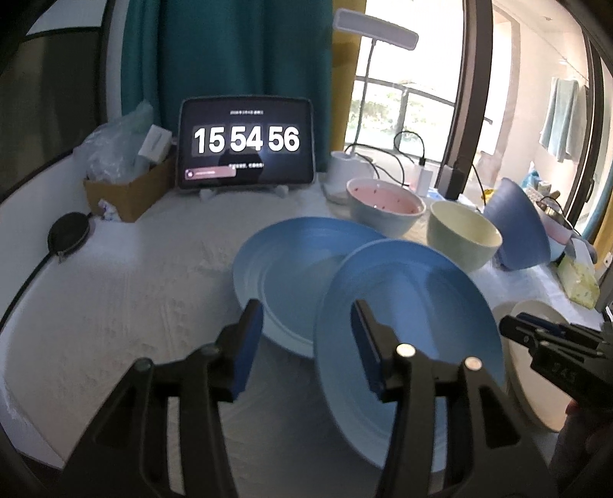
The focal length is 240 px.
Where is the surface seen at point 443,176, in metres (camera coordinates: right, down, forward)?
(0.298, -0.154, 0.425)

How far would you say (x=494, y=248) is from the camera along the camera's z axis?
221 millimetres

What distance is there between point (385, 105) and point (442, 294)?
1.965m

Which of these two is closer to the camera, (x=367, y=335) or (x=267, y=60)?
(x=367, y=335)

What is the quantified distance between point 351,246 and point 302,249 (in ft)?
0.201

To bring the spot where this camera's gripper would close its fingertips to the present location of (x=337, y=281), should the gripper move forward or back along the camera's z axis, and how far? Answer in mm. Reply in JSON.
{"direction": "forward", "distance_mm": 26}

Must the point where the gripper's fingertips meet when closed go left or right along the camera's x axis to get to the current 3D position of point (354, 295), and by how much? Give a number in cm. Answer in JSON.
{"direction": "right", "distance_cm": 3.7}

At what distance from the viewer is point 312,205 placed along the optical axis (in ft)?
1.239

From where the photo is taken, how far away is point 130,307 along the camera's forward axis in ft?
0.590

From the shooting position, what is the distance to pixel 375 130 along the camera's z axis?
1776mm

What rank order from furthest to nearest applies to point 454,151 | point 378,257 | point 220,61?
point 454,151 > point 220,61 > point 378,257

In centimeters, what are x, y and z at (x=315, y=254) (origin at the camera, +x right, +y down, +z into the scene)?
(1.2, 0.8, 27.4)

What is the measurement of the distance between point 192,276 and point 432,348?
244 millimetres

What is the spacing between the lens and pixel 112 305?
17.6cm

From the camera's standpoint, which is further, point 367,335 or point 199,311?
point 199,311

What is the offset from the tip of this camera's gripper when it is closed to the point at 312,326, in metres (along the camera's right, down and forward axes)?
(0.007, 0.034, 0.067)

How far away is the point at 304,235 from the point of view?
28.6 centimetres

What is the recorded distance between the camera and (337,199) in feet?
1.301

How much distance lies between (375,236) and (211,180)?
0.277m

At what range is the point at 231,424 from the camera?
0.397 feet

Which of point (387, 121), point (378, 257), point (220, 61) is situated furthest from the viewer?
point (387, 121)

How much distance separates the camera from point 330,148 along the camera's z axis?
0.453 meters

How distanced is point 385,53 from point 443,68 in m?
0.554

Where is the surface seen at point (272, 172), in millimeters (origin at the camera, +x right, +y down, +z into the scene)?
(-55, -131, 393)

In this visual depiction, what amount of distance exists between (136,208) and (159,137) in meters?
0.112

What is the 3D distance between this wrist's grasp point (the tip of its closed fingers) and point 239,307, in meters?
0.098

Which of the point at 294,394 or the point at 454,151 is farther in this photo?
the point at 454,151
